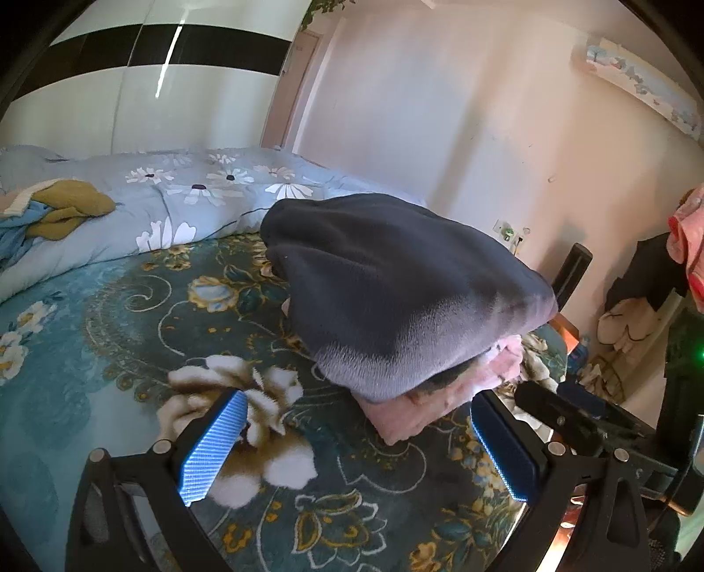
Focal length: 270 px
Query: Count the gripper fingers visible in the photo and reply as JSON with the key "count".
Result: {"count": 2}
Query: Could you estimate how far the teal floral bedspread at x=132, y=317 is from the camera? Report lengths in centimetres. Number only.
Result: 26.2
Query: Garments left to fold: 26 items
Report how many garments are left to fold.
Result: 26 items
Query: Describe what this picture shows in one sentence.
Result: A gripper with two fingers reaches over a bed with a teal floral cover, where a dark grey fleece item lies on top of a pink one, with a light-blue daisy quilt and a white wardrobe behind.
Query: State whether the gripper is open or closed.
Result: It is open.
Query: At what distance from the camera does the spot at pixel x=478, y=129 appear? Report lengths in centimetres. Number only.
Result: 148.8
